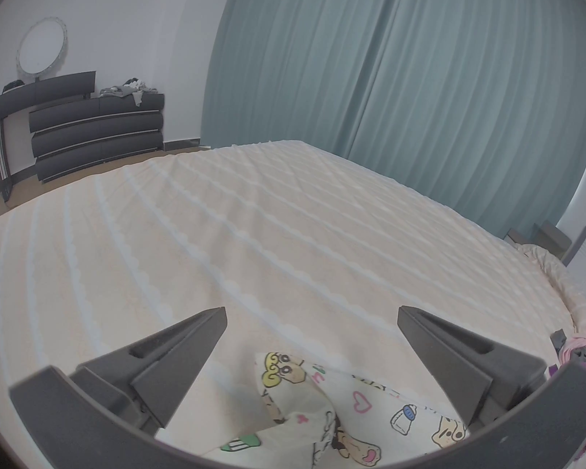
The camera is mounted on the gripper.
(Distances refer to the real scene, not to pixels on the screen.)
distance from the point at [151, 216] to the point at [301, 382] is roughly 0.310 m
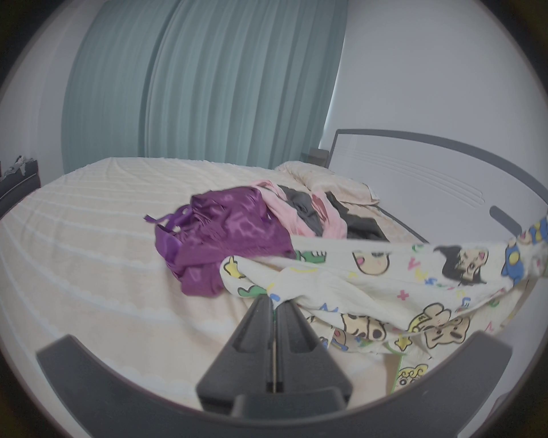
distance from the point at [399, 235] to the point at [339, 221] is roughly 0.466 m
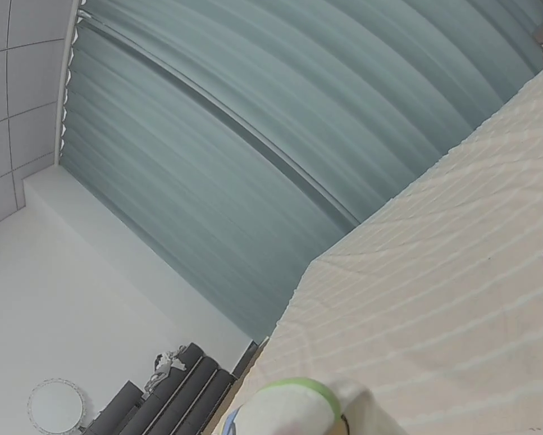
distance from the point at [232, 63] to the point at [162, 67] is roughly 0.515 m
